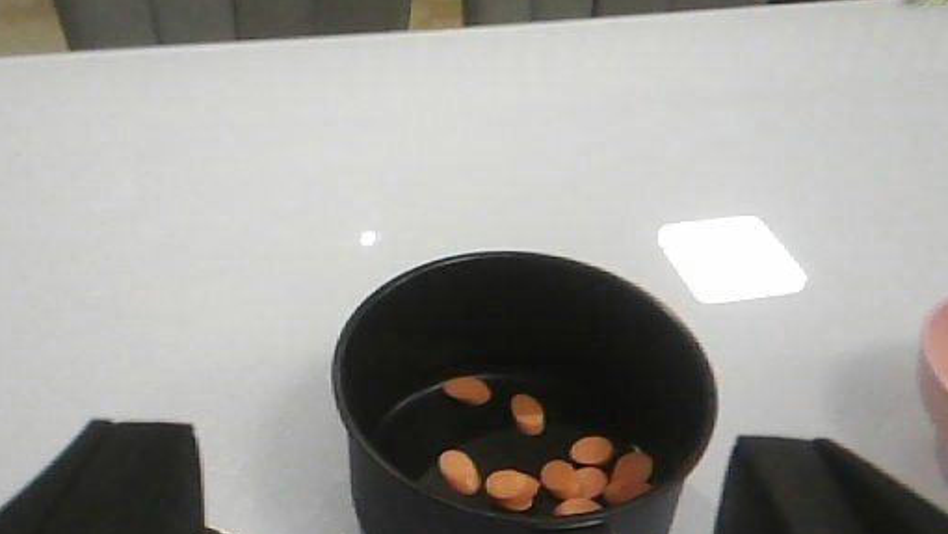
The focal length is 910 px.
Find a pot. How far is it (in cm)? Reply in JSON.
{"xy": [545, 328], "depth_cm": 48.3}
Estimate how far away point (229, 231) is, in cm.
62.4
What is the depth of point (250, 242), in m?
0.614
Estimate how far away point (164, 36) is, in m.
1.265
